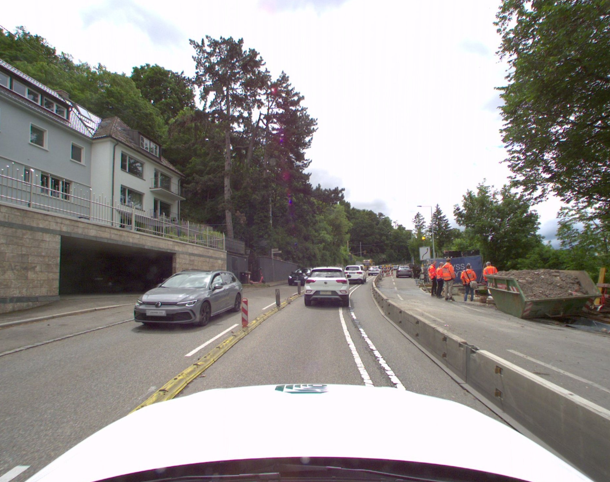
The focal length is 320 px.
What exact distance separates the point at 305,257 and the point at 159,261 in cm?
2006

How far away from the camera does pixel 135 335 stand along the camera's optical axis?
7.00 m

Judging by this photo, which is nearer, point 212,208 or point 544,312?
point 544,312

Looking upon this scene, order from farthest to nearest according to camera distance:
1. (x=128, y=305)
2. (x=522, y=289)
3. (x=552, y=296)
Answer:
(x=128, y=305) > (x=522, y=289) > (x=552, y=296)

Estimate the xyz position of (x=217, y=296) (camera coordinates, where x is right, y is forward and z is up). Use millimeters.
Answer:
(-2559, 9096, -1600)

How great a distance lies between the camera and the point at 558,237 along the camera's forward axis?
17.2m

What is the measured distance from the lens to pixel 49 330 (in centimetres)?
716

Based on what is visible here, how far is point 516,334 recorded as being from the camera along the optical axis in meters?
7.30

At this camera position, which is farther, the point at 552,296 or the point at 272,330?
the point at 552,296

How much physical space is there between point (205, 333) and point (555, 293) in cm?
963

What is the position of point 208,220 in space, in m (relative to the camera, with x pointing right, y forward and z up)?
(-12.01, 39.47, 2.47)

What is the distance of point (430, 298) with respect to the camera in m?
15.1

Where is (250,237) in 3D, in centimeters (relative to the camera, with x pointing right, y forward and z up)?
(-630, 3607, 27)

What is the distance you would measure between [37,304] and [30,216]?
9.07 feet

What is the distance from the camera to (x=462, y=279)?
14649mm

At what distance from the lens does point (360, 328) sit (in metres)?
7.82

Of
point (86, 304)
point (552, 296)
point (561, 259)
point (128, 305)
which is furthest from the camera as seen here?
point (561, 259)

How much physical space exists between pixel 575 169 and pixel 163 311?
1781 centimetres

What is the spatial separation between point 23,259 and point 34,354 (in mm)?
5889

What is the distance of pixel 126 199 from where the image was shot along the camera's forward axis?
1092 inches

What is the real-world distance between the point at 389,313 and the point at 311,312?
2.69 meters

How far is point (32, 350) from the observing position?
567 centimetres

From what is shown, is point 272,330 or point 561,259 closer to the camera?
point 272,330
